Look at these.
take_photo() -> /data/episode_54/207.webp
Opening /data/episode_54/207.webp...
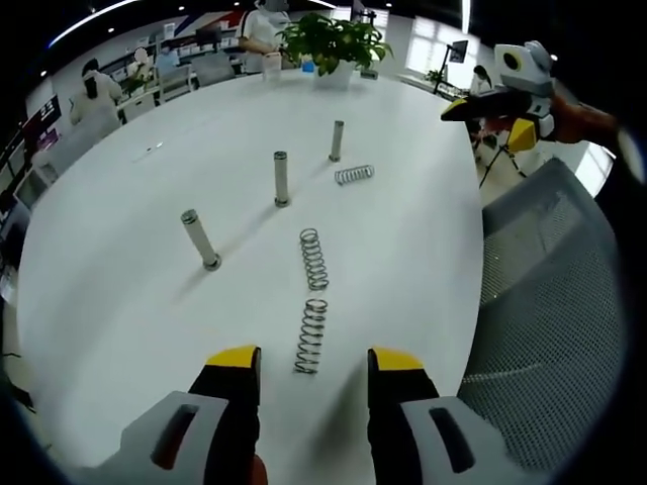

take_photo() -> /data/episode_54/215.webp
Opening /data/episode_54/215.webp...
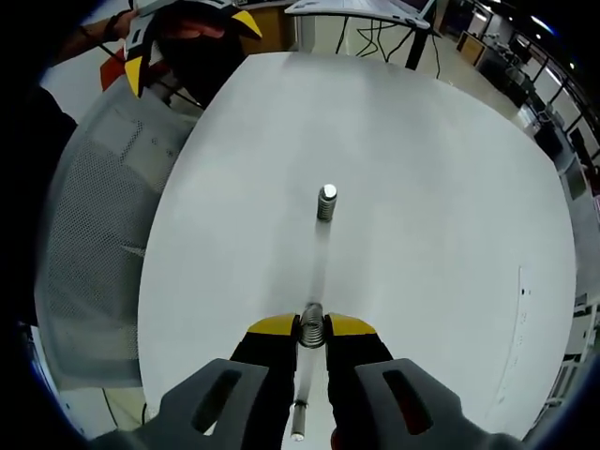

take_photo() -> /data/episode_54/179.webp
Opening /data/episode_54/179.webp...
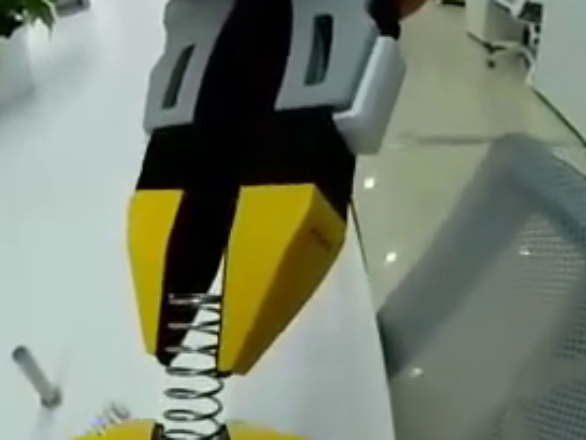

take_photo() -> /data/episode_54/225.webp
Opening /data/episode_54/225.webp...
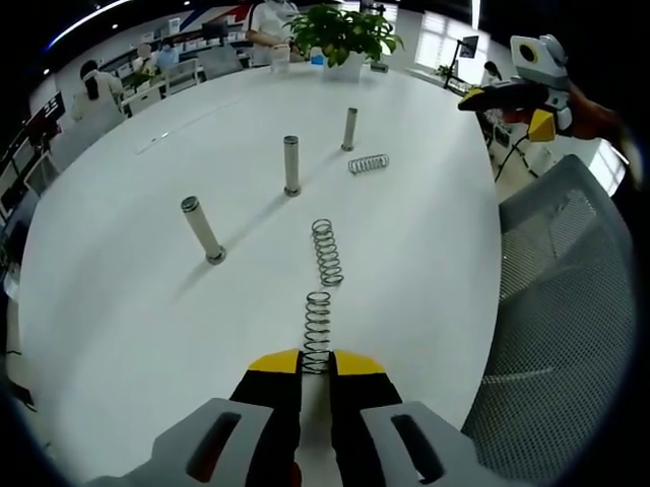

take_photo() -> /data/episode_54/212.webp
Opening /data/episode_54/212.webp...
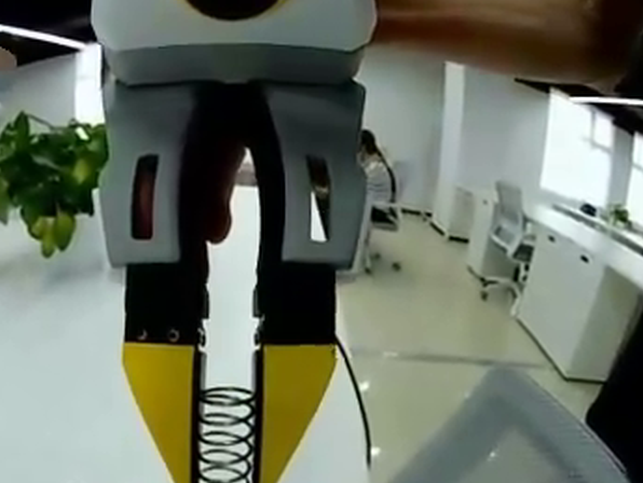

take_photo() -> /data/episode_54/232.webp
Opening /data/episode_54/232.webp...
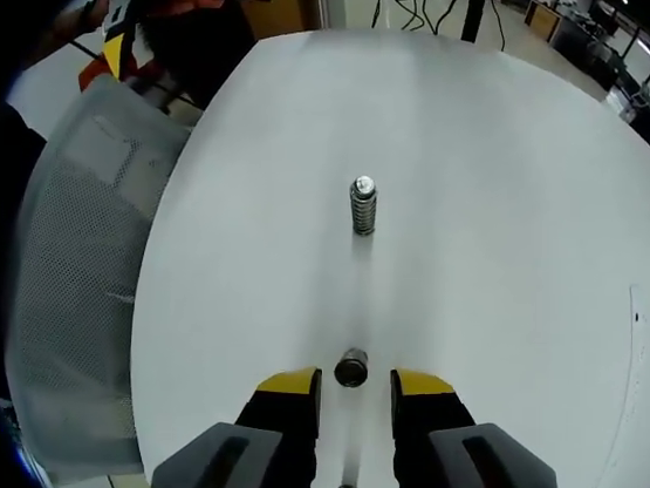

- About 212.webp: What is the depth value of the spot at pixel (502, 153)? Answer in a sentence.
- The depth is 176.6 in.
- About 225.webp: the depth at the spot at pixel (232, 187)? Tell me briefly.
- Around 7.9 in.
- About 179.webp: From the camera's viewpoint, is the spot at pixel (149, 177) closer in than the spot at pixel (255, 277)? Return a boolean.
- false
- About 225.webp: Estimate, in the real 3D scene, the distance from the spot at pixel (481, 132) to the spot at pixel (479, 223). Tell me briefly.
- About 21.8 in apart.
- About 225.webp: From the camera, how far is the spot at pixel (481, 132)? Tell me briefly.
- 18.2 in or so.
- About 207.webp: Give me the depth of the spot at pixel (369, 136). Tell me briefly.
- 13.5 in from the camera.
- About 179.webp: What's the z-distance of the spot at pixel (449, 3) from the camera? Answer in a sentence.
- The camera is 165.7 in from the spot at pixel (449, 3).
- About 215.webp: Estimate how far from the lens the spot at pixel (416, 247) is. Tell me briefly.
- 7.7 in from the camera.
